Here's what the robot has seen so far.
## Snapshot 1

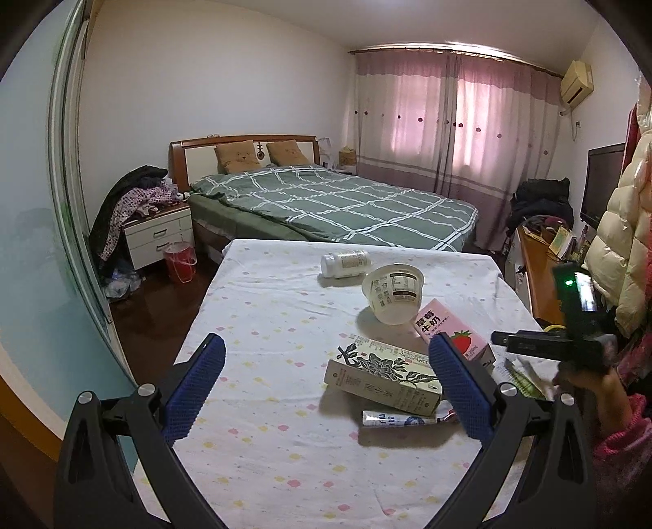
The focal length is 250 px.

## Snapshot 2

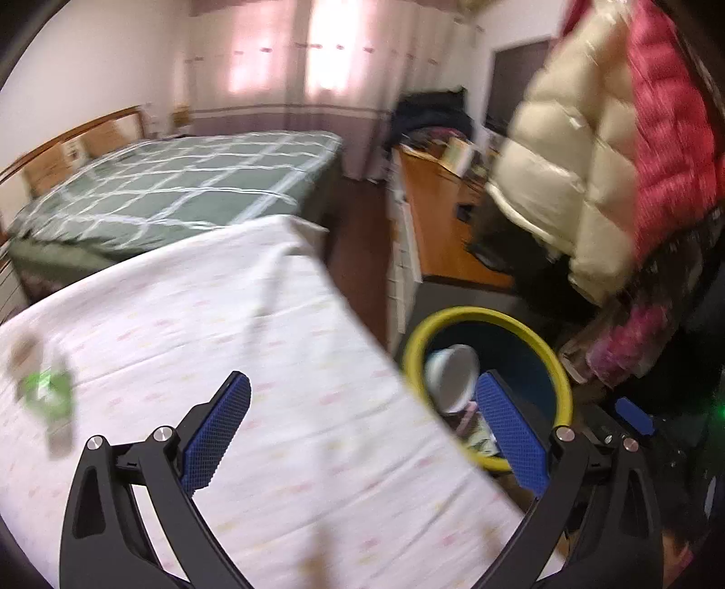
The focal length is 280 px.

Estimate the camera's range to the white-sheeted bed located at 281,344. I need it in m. about 0.24 m
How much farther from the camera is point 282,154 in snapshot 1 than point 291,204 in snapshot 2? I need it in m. 1.63 m
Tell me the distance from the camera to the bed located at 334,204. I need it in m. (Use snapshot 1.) about 1.63 m
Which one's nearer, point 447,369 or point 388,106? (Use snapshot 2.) point 447,369
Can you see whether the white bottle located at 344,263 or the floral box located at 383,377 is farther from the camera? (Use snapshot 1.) the white bottle
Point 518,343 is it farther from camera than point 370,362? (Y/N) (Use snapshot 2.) Y
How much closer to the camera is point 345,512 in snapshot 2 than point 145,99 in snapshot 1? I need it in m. 1.21 m
